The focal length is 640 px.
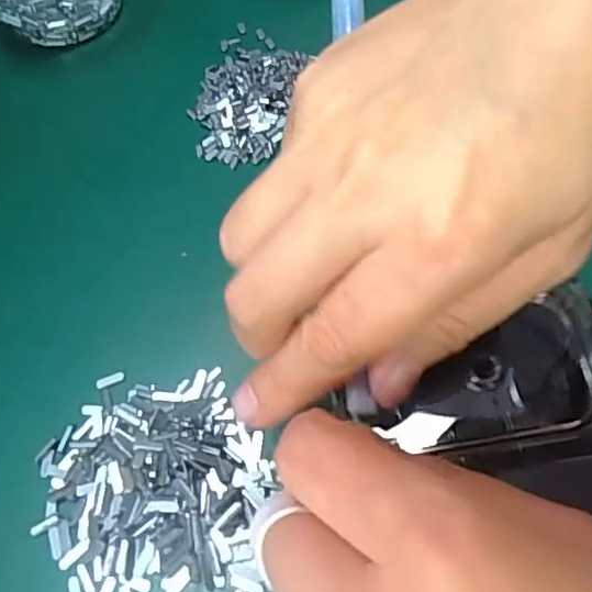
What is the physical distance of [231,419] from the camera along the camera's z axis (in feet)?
0.857

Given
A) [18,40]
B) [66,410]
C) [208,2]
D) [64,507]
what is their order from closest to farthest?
[64,507], [18,40], [208,2], [66,410]

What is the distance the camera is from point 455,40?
15.0 cm

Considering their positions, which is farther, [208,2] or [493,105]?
[208,2]

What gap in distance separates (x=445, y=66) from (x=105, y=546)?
7.97 inches

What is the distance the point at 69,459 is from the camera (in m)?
0.256

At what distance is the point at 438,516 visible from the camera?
119mm

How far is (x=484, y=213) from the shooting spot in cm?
13.8

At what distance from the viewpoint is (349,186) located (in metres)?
0.147

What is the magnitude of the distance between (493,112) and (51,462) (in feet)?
0.684

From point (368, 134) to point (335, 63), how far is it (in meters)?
0.027

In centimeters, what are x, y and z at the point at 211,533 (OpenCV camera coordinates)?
(-3.1, 8.4, 23.9)

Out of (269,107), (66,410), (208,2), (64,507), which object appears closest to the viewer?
(64,507)

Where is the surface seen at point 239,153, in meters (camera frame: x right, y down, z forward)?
(-0.029, -0.074, 0.324)

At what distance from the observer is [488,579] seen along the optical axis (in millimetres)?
111

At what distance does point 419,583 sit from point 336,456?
3.0 centimetres

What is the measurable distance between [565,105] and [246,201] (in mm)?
82

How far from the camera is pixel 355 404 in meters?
0.174

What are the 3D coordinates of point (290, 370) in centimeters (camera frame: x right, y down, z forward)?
(-0.2, 1.9, 17.2)

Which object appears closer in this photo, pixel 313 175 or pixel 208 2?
pixel 313 175

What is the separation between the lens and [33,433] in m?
0.477

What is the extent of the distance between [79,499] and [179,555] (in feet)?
0.145
